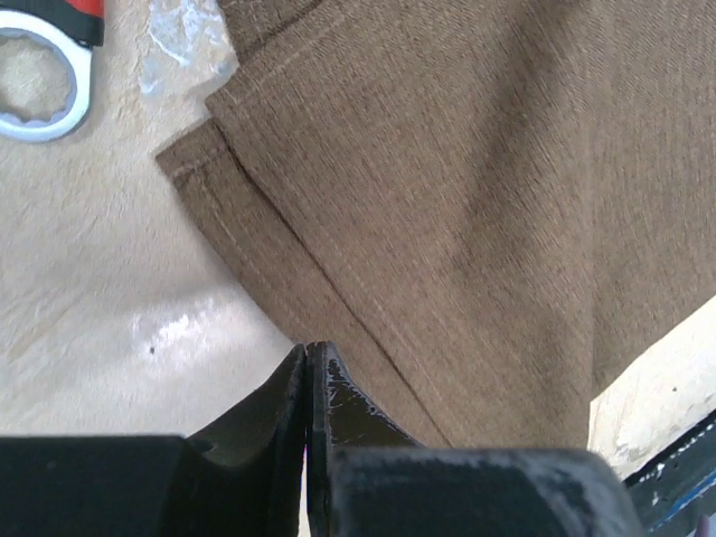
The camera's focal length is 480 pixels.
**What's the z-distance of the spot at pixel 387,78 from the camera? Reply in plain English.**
Depth: 16.7 centimetres.

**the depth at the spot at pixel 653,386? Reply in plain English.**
31.6 centimetres or so.

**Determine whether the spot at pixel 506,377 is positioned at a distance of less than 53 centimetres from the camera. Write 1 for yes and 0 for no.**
1

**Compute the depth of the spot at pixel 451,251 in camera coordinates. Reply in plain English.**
That's 20.5 centimetres.

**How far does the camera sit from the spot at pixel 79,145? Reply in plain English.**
Roughly 13.4 centimetres.

